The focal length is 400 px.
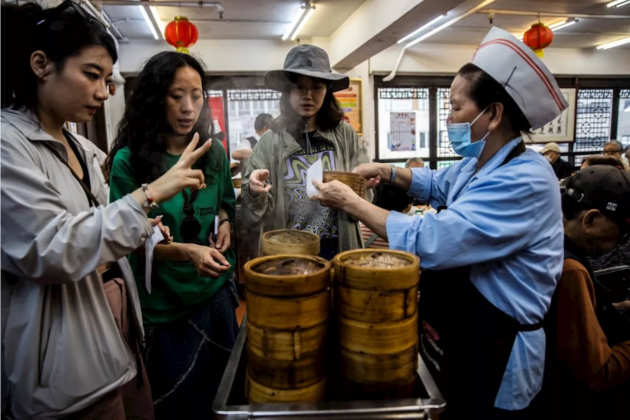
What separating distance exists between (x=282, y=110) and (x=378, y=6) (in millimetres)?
4053

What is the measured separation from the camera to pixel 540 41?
5.75 meters

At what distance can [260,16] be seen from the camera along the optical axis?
21.6ft

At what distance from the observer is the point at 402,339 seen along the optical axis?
3.57ft

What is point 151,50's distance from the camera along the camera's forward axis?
7.70 metres

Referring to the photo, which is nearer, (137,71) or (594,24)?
(137,71)

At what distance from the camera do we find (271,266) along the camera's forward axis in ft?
3.84

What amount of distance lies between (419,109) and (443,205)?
24.2 feet

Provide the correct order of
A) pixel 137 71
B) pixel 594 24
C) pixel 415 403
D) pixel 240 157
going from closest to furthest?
pixel 415 403, pixel 137 71, pixel 240 157, pixel 594 24

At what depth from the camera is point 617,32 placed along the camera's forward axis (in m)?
8.02

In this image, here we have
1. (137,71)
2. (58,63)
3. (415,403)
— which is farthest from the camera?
(137,71)

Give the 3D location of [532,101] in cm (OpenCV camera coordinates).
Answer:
(78, -39, 143)

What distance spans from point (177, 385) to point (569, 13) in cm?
798

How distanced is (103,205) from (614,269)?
255 cm

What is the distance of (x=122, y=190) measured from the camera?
177 centimetres

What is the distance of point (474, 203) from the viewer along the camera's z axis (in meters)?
1.32

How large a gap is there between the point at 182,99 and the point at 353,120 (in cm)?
660

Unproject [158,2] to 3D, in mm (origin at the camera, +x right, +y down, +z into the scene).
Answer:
(-2142, -2832, 5461)

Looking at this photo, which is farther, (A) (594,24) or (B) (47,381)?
(A) (594,24)

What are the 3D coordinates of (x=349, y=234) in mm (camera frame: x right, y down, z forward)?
(188, 130, 2162)

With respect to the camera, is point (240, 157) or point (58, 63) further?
point (240, 157)

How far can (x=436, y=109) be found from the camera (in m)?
9.06

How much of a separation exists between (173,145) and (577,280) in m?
1.82
